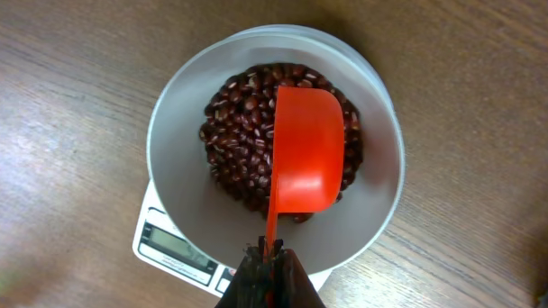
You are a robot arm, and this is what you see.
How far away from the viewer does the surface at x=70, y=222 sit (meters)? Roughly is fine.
0.27
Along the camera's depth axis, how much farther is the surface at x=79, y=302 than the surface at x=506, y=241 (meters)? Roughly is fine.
0.08
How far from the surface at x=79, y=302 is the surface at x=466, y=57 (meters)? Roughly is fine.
0.40
